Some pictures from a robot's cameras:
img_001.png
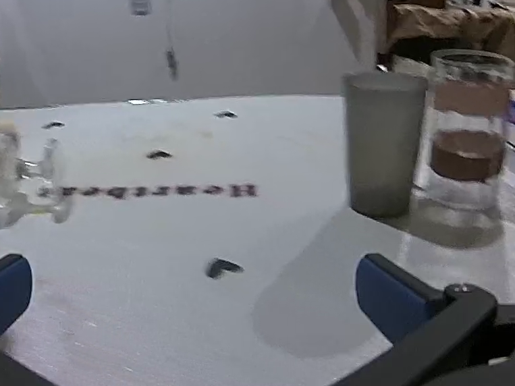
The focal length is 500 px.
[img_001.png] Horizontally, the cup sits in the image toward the right.
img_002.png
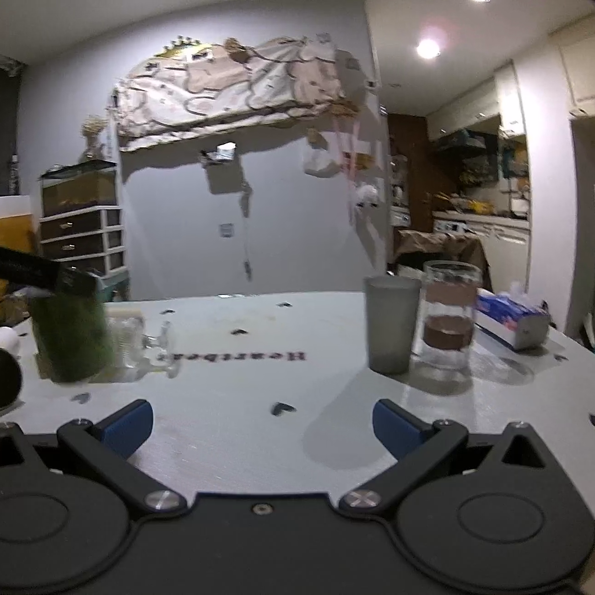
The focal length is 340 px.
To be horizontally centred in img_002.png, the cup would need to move left.
